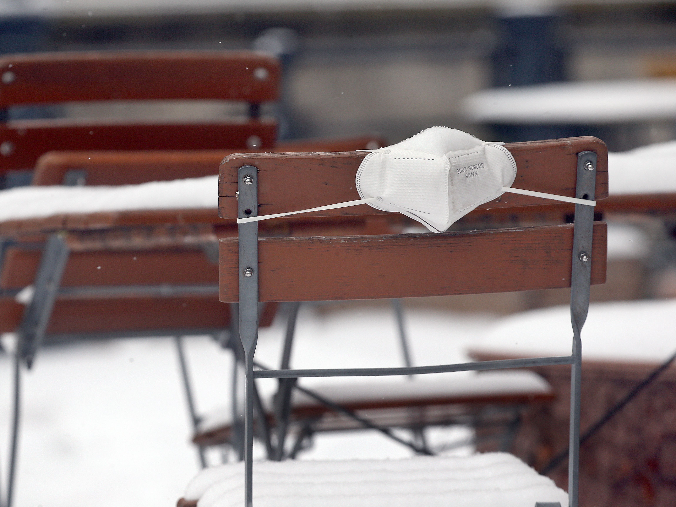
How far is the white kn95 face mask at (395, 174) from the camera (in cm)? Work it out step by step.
Edges: (238, 221), (594, 201)
Real size ≈ 37.3 cm
Size in pixels = √((594 - 238)² + (221 - 201)²) = 357 px
Focal length ≈ 4200 px
Depth = focal length × real size / size in pixels = 4200 × 37.3 / 357 = 438.8 cm
